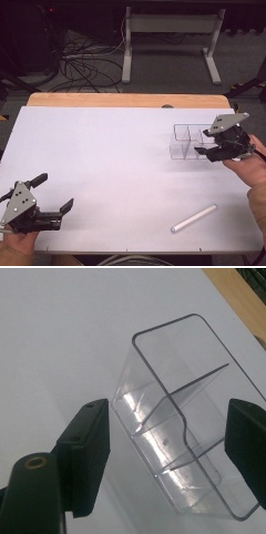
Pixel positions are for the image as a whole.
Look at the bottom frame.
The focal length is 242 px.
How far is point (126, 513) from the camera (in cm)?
20.4
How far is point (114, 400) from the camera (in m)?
0.234
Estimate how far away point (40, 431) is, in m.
0.210
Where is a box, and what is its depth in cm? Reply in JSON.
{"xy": [173, 379], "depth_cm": 21.9}
